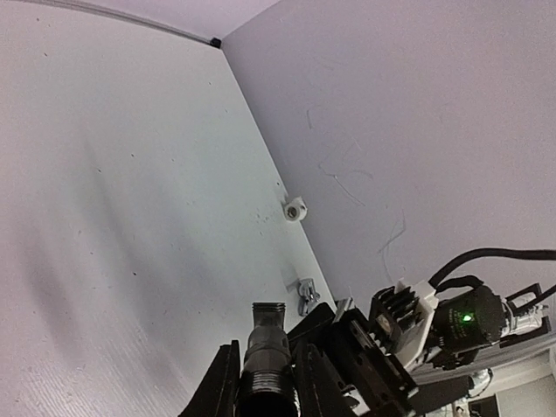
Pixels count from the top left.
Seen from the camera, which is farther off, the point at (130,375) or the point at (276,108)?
Of the point at (130,375) and the point at (276,108), the more remote from the camera is the point at (276,108).

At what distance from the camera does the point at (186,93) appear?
From where the picture was taken, the point at (186,93) is about 483 millimeters away.

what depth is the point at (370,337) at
The point at (370,337) sits 233 millimeters from the camera.

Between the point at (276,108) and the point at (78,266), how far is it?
The actual distance between the point at (78,266) and the point at (276,108) is close to 560 millimeters.

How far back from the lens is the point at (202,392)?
The point at (202,392) appears at a camera distance of 64 millimeters.

